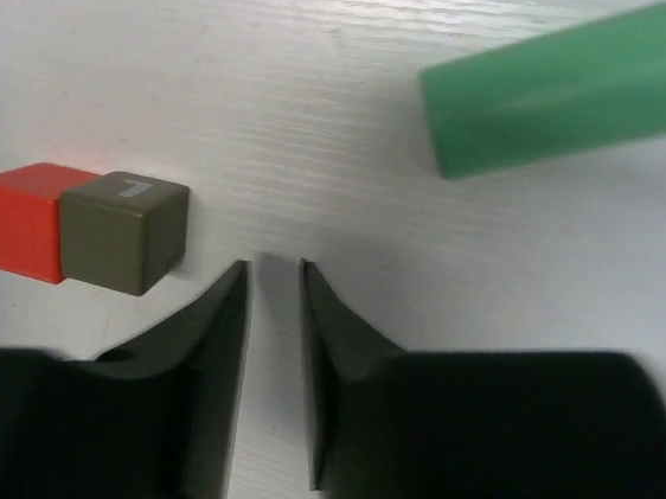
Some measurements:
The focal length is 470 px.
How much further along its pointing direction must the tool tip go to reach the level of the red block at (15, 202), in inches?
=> 0.4 inches
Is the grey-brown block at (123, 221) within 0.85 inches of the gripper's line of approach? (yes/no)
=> No
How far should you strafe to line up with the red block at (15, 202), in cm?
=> Left 7.9 centimetres
